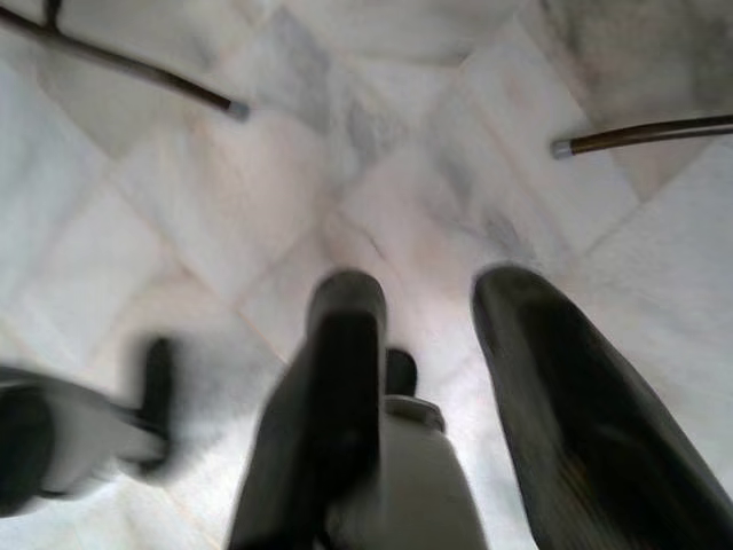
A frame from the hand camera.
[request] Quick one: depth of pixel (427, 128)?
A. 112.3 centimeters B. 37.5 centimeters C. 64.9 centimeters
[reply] C. 64.9 centimeters
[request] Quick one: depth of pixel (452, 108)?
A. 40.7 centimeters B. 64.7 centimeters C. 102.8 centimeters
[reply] B. 64.7 centimeters
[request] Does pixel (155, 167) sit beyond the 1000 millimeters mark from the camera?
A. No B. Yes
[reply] A. No
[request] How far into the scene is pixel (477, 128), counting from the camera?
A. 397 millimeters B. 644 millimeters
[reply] B. 644 millimeters
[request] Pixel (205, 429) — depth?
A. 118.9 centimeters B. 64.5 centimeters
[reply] B. 64.5 centimeters
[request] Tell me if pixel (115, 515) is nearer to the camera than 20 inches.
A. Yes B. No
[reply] B. No
